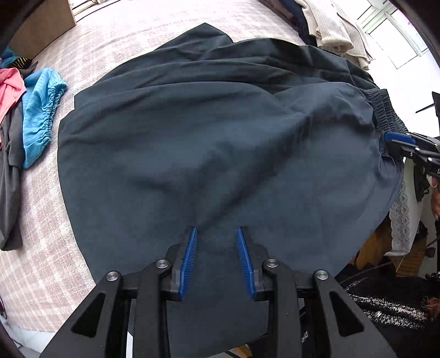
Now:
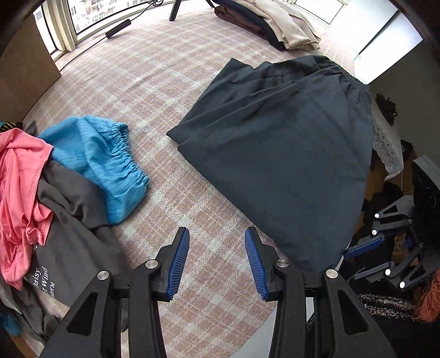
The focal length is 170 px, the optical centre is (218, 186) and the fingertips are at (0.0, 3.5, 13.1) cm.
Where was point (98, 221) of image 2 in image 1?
[13, 161]
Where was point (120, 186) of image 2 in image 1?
[28, 139]
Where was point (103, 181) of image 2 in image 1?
[22, 131]
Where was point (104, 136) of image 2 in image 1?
[47, 91]
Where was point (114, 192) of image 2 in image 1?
[24, 143]
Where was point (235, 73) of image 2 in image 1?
[198, 41]
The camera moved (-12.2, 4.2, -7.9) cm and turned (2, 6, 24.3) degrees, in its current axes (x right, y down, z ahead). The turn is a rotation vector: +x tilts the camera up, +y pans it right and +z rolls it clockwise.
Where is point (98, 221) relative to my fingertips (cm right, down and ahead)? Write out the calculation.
Match in image 1: (13, 161)
Lens distortion: too large to triangulate
Depth by eye ~ 12.8 cm
Right of the camera ~ -11.3 cm
Down from the camera ~ 3.3 cm
From the fingertips = (right, down, depth) - fingertips = (-11.3, 3.3, 12.8) - (0.0, 3.5, 13.1) = (-11.3, -0.2, -0.3) cm
Would closing now pinch that exact spot? no
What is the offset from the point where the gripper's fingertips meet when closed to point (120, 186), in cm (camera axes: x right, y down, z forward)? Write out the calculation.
Match in image 1: (28, 139)
Lens distortion: too large to triangulate
Depth by eye ~ 14.1 cm
Right of the camera ~ -9.3 cm
Down from the camera ~ 0.1 cm
From the fingertips = (right, down, depth) - fingertips = (-9.3, 0.1, 14.1) - (0.0, 3.5, 13.1) = (-9.3, -3.4, 1.0) cm
Would closing now pinch that exact spot? no
